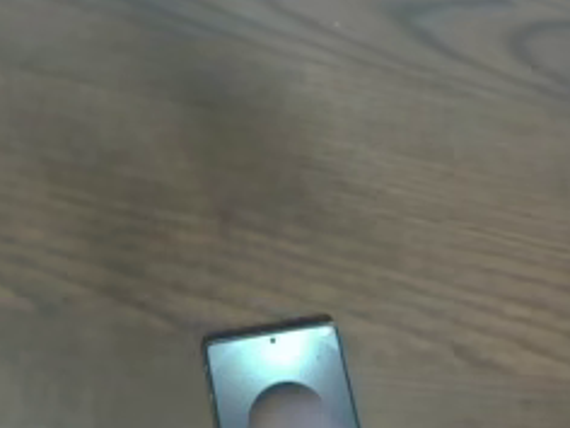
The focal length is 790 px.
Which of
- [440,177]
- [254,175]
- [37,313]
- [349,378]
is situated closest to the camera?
[37,313]

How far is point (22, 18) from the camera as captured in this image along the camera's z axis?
0.485 metres

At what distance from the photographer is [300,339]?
1.447ft

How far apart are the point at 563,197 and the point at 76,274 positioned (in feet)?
1.064

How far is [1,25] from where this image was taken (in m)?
0.480

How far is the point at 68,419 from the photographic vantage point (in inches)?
15.99

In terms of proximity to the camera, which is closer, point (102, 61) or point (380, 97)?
point (102, 61)

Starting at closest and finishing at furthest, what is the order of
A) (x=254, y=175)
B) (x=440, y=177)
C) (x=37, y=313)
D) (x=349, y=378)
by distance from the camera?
(x=37, y=313)
(x=349, y=378)
(x=254, y=175)
(x=440, y=177)

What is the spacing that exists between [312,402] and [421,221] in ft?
0.449

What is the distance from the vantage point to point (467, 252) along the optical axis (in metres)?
0.499

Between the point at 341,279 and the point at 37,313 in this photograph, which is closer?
the point at 37,313

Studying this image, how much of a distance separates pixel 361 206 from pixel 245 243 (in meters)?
0.079

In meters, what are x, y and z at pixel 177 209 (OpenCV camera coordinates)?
(-0.062, -0.003, 0.463)

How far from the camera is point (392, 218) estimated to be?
49.5 cm

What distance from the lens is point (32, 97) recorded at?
18.40 inches

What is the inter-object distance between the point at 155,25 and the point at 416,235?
0.215 m

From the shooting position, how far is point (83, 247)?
44.1cm

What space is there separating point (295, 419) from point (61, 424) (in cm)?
12.3

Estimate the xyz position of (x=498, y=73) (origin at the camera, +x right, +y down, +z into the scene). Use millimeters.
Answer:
(154, -101, 560)

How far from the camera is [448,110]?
0.537m

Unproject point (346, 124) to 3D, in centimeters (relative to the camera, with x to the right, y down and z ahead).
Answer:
(4.1, -5.9, 51.3)

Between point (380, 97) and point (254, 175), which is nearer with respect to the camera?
point (254, 175)

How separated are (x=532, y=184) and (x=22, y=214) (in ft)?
1.075
